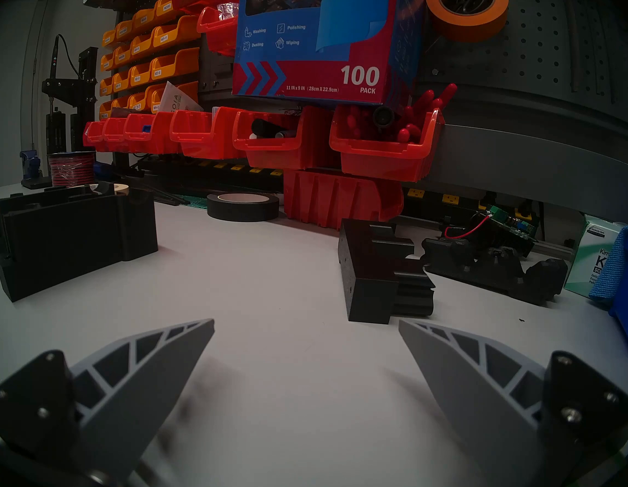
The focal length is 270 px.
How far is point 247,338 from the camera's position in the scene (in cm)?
14.4

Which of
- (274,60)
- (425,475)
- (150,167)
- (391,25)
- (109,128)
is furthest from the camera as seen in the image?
(150,167)

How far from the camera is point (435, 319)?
6.99 inches

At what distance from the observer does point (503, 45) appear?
1.032 ft

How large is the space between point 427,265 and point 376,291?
0.121 metres

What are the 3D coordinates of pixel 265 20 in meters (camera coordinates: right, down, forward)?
(-0.051, -0.239, 0.256)

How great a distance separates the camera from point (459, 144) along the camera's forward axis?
1.155ft

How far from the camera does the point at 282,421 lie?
99 mm

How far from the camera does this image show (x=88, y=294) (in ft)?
0.532

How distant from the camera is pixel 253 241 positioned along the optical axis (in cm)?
29.9

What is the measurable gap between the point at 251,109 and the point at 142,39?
379 mm

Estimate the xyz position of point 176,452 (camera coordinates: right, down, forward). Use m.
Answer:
(-0.048, 0.073, 0.079)

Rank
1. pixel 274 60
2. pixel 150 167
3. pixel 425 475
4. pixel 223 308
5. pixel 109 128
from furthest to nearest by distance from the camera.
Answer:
pixel 150 167 → pixel 109 128 → pixel 274 60 → pixel 223 308 → pixel 425 475

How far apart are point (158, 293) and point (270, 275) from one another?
86 millimetres

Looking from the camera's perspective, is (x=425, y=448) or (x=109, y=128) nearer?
(x=425, y=448)

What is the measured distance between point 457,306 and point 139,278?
0.245 metres

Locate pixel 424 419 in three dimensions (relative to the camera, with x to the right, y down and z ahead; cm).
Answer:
(4.7, 7.4, 10.3)

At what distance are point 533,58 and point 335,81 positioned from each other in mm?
308

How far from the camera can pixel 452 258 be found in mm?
241

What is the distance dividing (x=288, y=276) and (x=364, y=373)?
11.2cm

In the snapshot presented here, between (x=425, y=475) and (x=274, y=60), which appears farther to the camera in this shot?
(x=274, y=60)

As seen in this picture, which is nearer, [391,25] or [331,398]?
[331,398]

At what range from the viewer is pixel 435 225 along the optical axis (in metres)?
0.467
